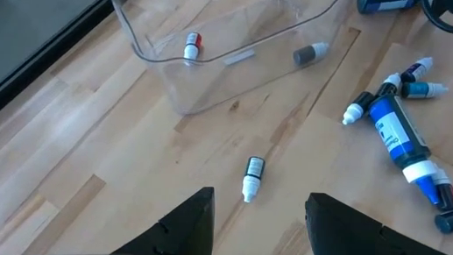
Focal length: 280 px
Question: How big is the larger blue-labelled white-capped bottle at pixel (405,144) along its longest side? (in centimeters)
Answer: Approx. 12 cm

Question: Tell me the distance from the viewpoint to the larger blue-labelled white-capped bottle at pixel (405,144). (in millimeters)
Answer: Approx. 284 mm

